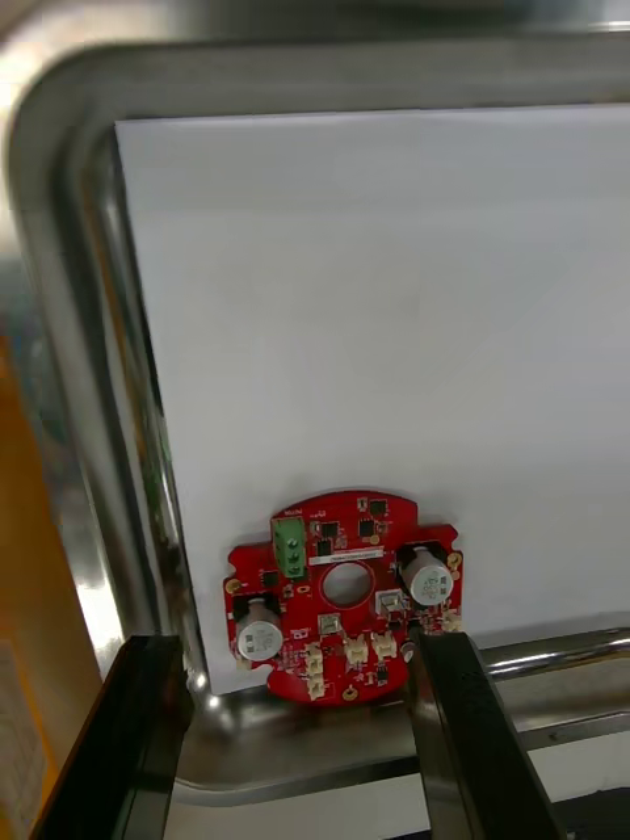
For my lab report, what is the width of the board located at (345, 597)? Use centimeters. 9.2 cm
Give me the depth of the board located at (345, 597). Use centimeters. I'd say 19.6 cm.
